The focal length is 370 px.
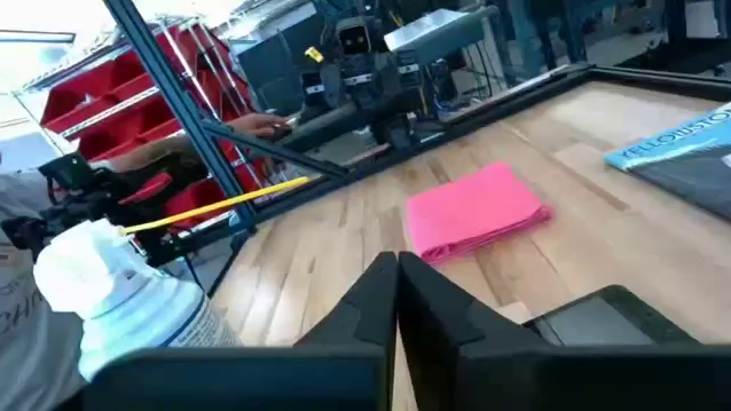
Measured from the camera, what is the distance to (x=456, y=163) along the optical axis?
2.015ft

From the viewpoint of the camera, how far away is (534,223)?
0.393 meters

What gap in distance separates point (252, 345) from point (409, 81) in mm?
434

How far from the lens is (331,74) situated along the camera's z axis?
548mm

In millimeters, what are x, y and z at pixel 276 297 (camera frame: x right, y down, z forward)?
(-116, 120, 487)

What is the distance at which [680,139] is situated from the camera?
40.4 centimetres

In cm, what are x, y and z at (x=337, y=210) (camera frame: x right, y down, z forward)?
(-5.0, 0.8, 65.9)

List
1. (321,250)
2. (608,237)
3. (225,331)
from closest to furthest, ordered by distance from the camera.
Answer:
(225,331), (608,237), (321,250)

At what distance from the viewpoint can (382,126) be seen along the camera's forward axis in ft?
2.421

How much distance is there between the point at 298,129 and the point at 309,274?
71.9cm

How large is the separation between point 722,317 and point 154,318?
33.6 centimetres

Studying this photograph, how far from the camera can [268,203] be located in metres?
0.828

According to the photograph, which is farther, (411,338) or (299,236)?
(299,236)

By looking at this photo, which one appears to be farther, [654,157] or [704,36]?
[704,36]

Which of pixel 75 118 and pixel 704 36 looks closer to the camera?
pixel 704 36

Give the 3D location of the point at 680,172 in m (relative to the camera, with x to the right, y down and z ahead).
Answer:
(0.302, -0.032, 0.357)

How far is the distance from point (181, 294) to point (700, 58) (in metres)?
3.249

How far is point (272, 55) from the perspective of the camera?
338.6cm

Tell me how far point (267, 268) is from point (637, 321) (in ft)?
1.530

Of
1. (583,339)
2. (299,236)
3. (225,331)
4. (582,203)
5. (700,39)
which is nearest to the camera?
(225,331)

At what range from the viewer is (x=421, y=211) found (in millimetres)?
511

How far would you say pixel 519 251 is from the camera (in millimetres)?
366

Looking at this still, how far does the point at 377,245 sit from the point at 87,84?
3603 millimetres
